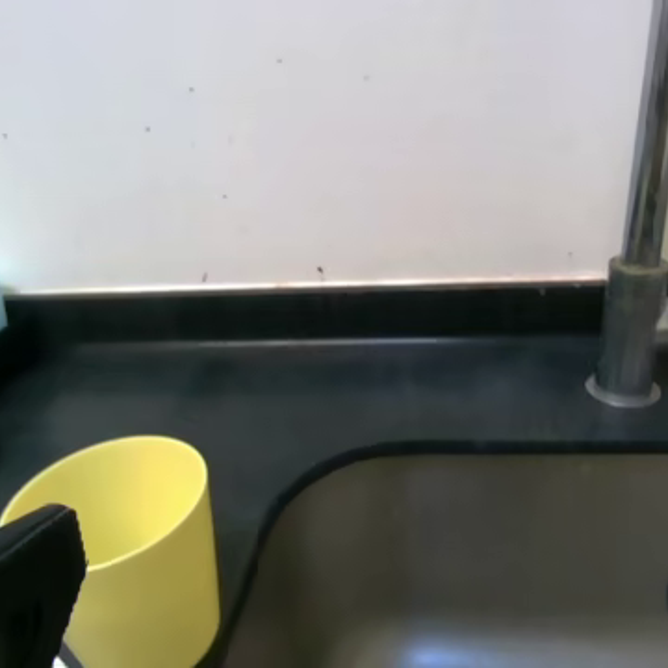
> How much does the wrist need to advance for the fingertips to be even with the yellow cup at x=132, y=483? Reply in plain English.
Still 13.5 cm.
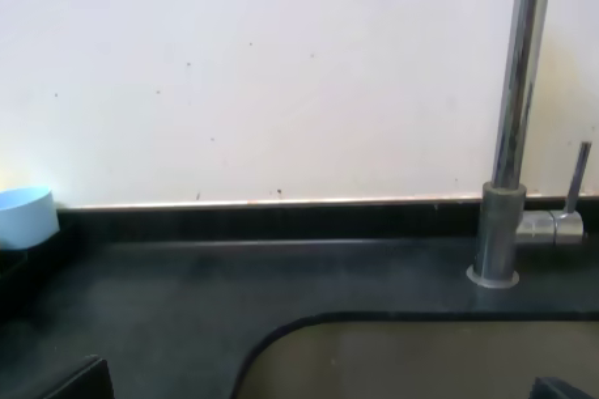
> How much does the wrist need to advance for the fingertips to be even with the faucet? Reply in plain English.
Still 28.5 cm.
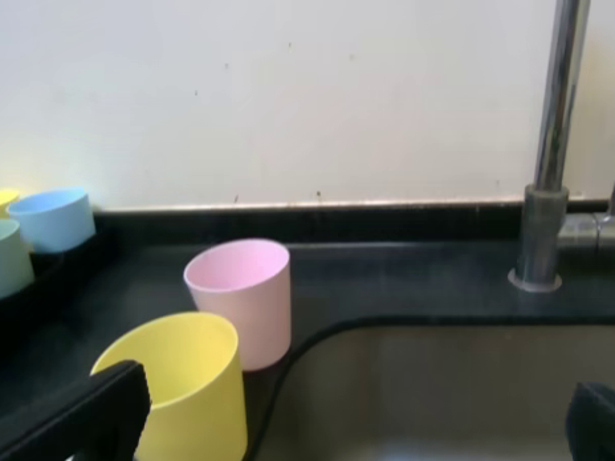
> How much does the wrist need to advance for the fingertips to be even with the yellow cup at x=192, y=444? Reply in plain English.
Still 7.5 cm.
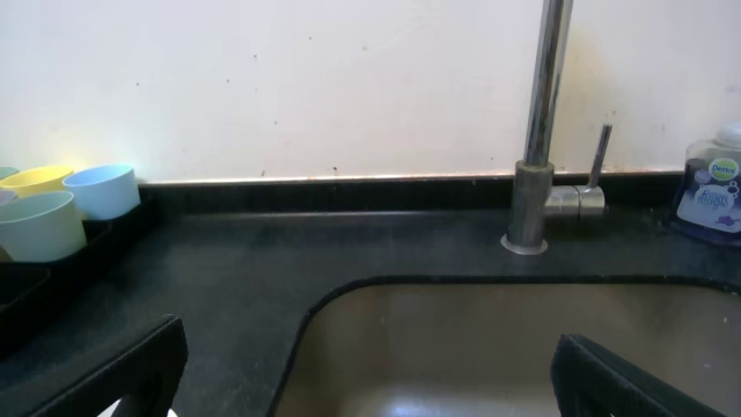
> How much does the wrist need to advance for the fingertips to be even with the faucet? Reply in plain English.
Still 28.5 cm.
